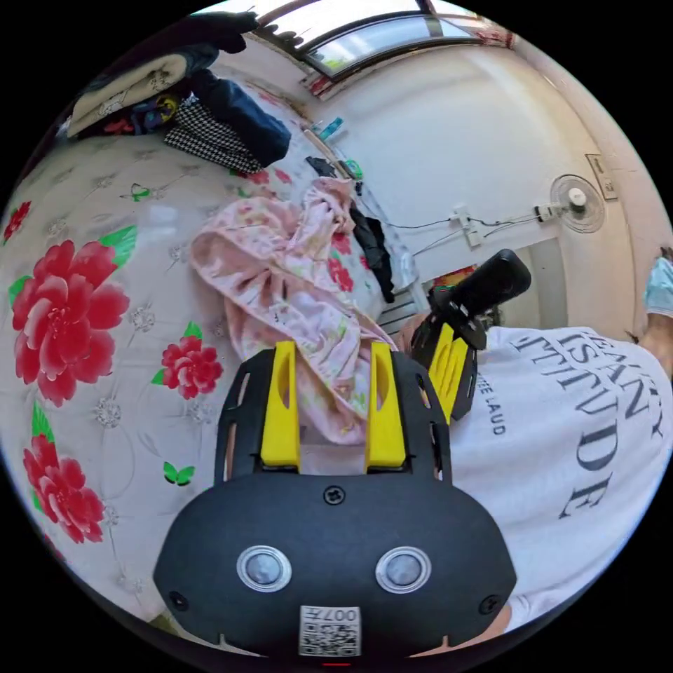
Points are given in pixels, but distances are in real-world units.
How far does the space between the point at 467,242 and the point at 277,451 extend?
5.936 ft

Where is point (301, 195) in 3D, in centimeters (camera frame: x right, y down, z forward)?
(-13.9, -54.3, 59.8)

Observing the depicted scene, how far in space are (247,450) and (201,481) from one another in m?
0.226

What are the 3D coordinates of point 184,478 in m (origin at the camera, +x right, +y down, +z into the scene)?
(-0.190, 0.165, 0.160)

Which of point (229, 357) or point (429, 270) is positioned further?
point (429, 270)

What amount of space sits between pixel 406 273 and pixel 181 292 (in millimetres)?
1511

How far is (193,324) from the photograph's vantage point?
23.5cm

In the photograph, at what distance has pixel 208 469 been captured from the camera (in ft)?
0.621

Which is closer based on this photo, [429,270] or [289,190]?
[289,190]

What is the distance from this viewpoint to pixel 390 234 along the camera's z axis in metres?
1.413

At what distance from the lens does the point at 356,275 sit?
0.746 meters

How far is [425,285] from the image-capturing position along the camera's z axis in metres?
1.591

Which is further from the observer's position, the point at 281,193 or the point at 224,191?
the point at 281,193

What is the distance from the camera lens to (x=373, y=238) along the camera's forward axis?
923mm

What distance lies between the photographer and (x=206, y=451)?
0.649ft

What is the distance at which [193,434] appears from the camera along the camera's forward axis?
7.59 inches

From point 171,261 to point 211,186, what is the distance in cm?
24.3

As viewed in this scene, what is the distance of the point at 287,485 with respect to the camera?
48 millimetres

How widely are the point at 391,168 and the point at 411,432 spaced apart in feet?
6.255

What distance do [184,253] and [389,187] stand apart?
1.715 m

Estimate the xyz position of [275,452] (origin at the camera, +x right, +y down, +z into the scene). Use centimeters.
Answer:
(-2.3, 3.9, 6.2)

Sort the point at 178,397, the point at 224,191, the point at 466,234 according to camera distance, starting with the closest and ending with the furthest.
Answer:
the point at 178,397, the point at 224,191, the point at 466,234

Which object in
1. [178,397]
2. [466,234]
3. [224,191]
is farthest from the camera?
[466,234]
